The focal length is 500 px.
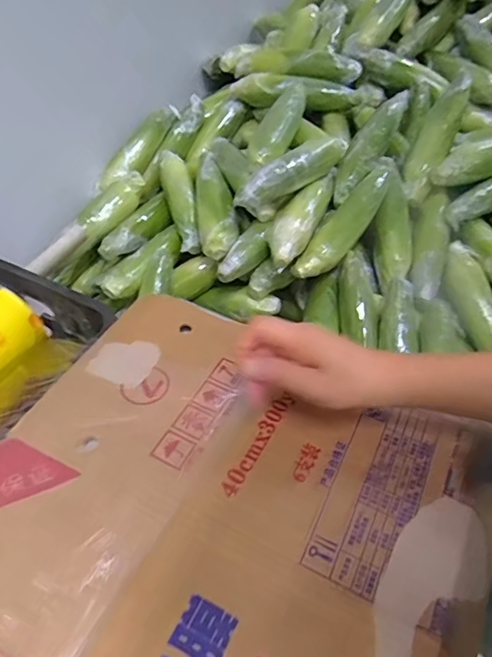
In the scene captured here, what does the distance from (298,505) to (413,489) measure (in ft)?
0.31

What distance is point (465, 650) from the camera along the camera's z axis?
35.2cm

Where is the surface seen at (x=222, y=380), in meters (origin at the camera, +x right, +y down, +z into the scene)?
(-0.022, 0.048, 0.467)

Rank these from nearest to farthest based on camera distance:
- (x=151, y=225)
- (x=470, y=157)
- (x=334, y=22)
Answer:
(x=470, y=157)
(x=151, y=225)
(x=334, y=22)

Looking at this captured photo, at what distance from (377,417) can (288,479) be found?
10.1cm

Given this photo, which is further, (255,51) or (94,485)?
(255,51)

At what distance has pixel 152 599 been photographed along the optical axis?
1.100ft

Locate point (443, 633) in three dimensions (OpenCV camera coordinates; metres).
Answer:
(0.130, 0.201, 0.331)

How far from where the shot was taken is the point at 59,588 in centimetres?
32.6

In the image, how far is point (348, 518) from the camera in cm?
38.0

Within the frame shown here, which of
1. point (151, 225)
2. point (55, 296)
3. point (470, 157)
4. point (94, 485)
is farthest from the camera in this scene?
point (151, 225)

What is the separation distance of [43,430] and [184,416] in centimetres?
11.9

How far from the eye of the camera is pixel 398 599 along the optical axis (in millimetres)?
343

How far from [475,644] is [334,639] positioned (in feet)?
0.39

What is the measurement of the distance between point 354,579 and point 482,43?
1.01 m

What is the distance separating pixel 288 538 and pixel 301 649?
7.0cm

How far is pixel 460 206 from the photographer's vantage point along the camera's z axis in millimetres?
823

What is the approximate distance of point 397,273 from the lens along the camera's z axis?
2.629 ft

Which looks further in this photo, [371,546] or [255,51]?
[255,51]

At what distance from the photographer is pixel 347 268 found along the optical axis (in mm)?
798

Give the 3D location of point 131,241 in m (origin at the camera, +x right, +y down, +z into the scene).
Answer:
(-0.200, -0.152, 0.880)

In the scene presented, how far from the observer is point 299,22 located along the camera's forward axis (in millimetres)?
1076

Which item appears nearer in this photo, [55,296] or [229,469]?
[229,469]
